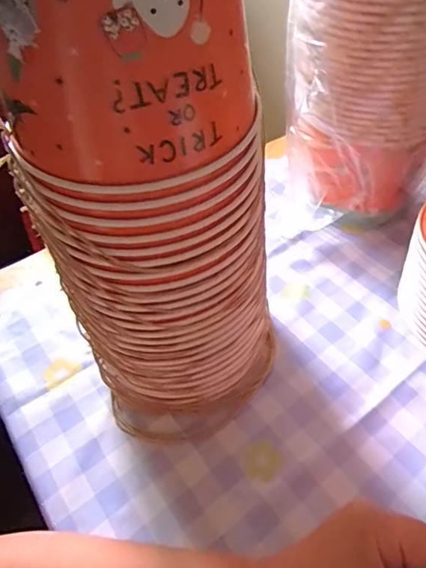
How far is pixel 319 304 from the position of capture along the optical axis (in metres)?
0.504

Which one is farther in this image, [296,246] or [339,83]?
[296,246]

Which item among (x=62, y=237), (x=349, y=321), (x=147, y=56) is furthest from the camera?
(x=349, y=321)

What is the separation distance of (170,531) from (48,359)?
0.202m

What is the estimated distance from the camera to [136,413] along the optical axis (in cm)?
43.4

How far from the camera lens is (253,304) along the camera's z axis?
39.3 centimetres

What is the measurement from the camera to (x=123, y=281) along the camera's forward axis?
318 mm

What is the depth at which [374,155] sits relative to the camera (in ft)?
1.511

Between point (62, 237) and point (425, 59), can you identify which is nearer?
point (62, 237)

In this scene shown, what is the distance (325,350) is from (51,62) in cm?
35.4

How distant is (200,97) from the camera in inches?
9.43

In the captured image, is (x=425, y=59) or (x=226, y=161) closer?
(x=226, y=161)

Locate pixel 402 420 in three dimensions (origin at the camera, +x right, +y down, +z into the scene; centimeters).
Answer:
(16.4, 11.7, 41.0)

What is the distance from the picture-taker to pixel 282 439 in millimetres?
403

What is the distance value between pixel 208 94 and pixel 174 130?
1.04 inches

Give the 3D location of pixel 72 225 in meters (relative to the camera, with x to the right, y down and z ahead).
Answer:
(-0.085, -0.037, 0.291)

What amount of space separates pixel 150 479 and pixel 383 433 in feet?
0.641

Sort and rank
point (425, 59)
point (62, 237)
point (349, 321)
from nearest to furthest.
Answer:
point (62, 237), point (425, 59), point (349, 321)

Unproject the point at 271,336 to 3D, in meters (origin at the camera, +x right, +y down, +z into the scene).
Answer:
(0.059, 0.051, 0.472)

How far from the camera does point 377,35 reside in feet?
1.218

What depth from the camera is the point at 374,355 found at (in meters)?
0.454

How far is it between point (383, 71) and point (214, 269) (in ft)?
0.804

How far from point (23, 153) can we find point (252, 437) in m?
0.282
